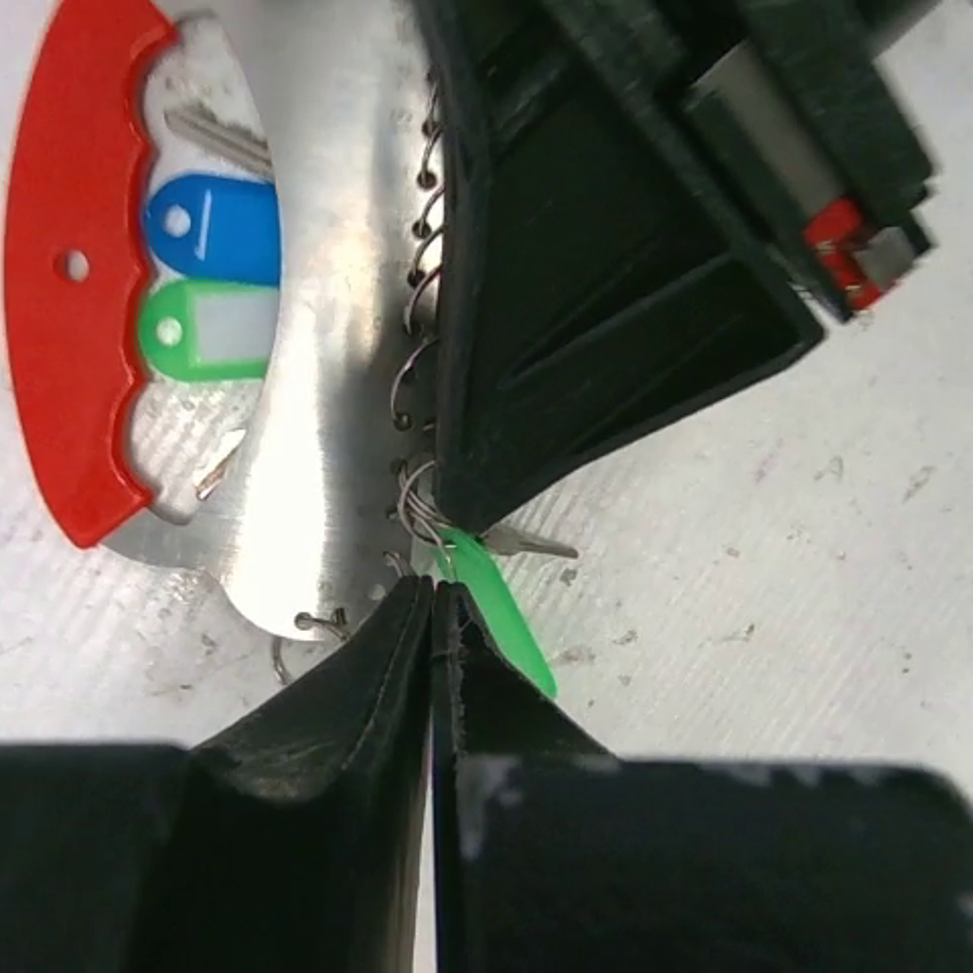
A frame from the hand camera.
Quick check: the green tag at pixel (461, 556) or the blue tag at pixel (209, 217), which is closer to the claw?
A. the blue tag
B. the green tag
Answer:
B
